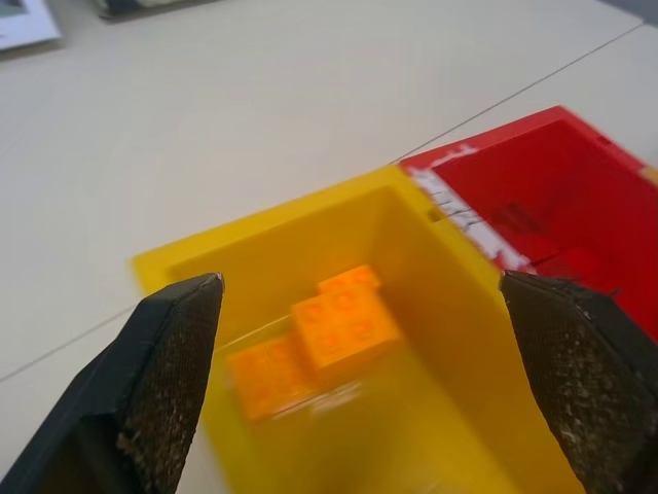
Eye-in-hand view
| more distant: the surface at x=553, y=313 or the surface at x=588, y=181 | the surface at x=588, y=181 |
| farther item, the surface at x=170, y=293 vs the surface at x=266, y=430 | the surface at x=266, y=430 |
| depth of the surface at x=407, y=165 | 0.18 m |
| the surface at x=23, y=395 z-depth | 0.18 m |
